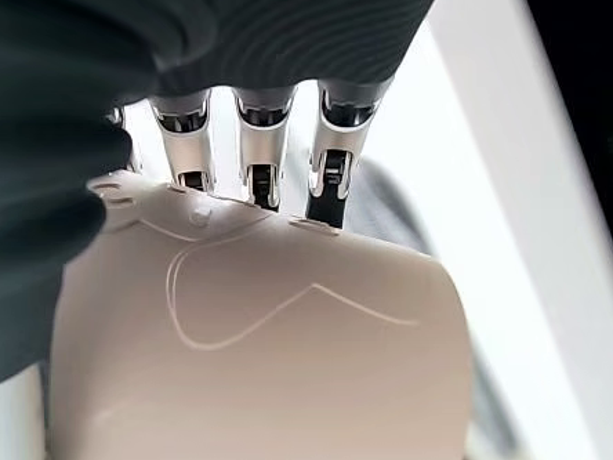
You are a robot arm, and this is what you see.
In the actual world, pixel [33, 97] is how far from pixel [21, 341]?
Options: 6.6 cm | 3.6 cm | 2.0 cm | 12.0 cm
3.6 cm
In the actual world, pixel [111, 160] is how far from pixel [552, 252]?
Options: 25.6 cm | 13.5 cm
25.6 cm
In the actual world, pixel [14, 455] is how far from pixel [472, 205]?
Options: 24.0 cm | 40.2 cm | 14.4 cm | 8.6 cm
24.0 cm
